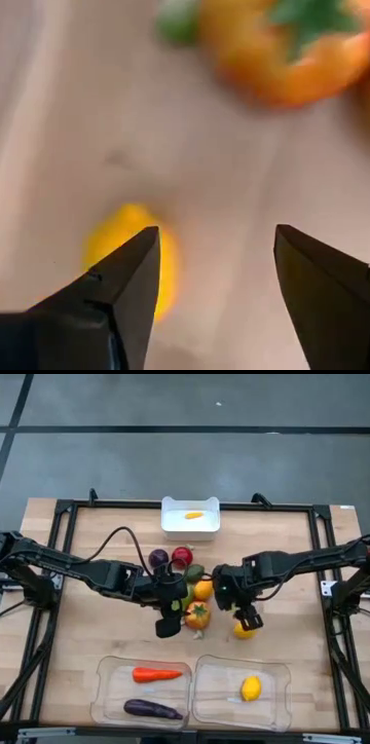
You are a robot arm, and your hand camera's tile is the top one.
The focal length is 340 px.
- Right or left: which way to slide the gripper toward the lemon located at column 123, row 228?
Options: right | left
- left
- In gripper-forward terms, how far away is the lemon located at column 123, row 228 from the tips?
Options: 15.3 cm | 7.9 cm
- 7.9 cm
